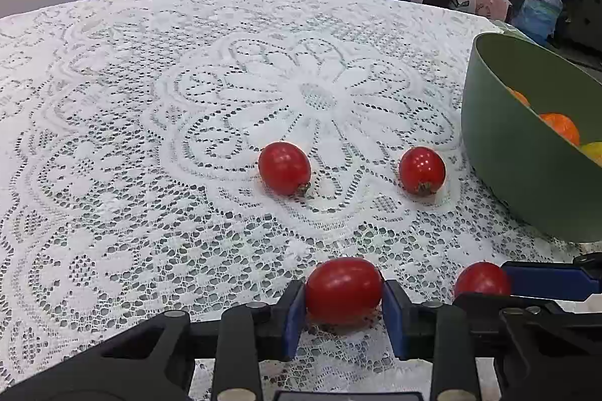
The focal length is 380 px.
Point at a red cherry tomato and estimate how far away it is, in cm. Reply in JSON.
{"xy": [344, 291], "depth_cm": 15.0}
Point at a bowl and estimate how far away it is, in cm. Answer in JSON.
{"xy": [564, 179], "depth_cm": 18.5}
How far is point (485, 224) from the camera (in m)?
0.23
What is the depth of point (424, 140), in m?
0.28
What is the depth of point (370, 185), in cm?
23.3
